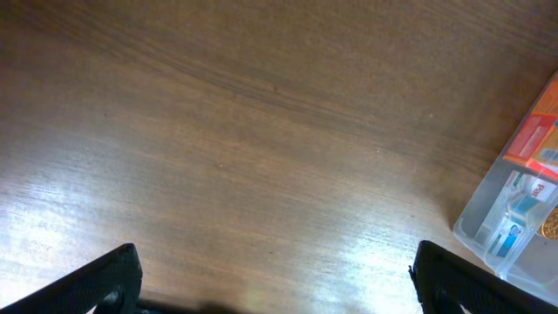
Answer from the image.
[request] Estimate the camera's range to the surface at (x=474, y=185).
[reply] about 0.396 metres
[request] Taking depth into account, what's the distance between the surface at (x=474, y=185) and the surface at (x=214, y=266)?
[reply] about 0.383 metres
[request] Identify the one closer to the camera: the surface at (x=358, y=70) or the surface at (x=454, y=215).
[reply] the surface at (x=358, y=70)
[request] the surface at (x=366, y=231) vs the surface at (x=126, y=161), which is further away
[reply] the surface at (x=366, y=231)
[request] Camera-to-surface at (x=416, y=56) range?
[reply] about 0.342 metres
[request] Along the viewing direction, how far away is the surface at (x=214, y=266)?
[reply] about 0.395 metres
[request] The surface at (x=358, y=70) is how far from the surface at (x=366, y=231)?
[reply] about 0.221 metres
